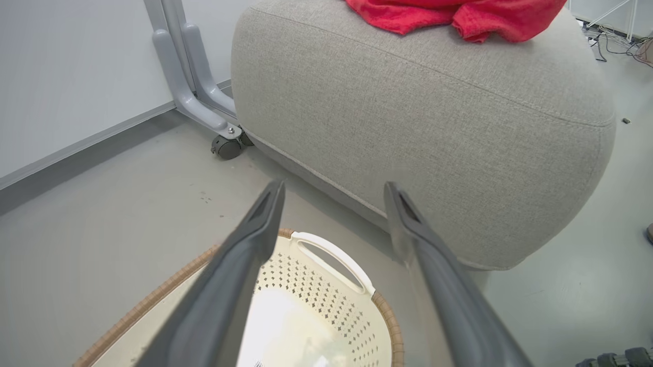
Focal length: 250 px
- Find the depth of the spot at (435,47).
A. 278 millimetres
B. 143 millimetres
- A.
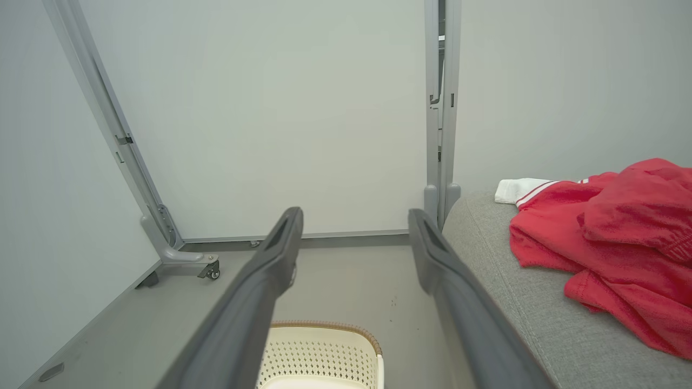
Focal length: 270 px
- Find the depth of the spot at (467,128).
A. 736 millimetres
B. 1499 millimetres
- A.
